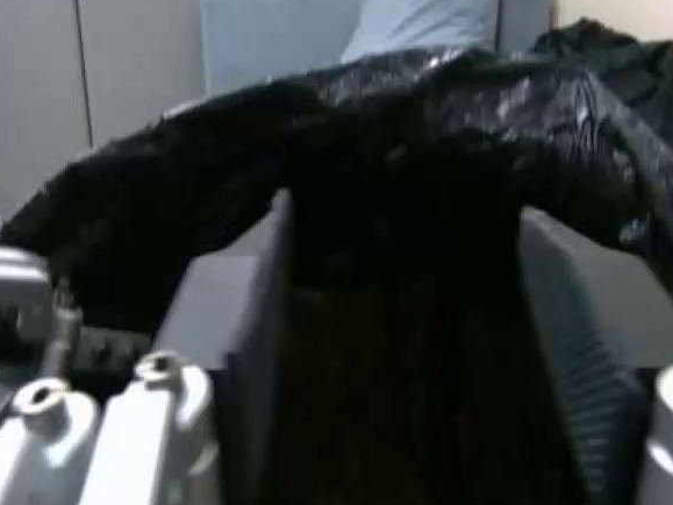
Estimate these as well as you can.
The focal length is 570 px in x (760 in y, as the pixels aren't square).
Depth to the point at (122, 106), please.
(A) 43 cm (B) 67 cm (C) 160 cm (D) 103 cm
(C)
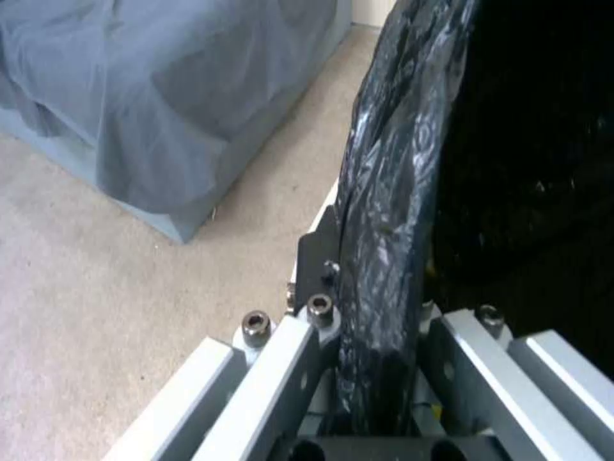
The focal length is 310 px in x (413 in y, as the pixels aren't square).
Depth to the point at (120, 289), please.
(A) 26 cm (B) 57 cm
(B)
